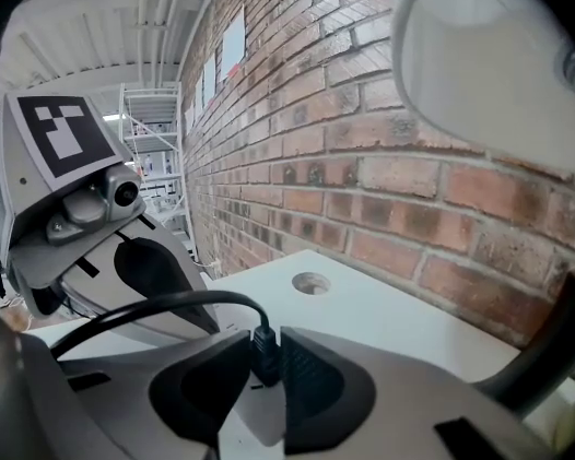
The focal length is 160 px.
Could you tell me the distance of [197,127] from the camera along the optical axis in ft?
3.044

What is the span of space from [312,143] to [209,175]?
2.430ft

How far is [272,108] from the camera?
0.366 m

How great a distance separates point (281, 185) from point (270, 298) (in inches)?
11.11

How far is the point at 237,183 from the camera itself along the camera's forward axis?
58.5 centimetres

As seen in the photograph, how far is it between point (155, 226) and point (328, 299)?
21.0cm

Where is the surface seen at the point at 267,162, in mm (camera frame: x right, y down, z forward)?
(-52, -183, 427)

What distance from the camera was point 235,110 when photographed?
0.503m

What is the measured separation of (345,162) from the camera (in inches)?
10.38

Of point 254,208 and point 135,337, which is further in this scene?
point 254,208

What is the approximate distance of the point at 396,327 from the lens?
0.155 m

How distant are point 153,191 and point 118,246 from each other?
144.87 inches

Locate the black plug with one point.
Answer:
(263, 353)

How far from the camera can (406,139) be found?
186mm

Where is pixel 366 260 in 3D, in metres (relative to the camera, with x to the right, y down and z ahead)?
(0.134, 0.050, 0.264)

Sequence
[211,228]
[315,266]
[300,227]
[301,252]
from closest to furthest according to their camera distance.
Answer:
[315,266], [301,252], [300,227], [211,228]

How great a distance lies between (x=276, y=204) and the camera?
0.430m

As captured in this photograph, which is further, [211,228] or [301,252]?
[211,228]
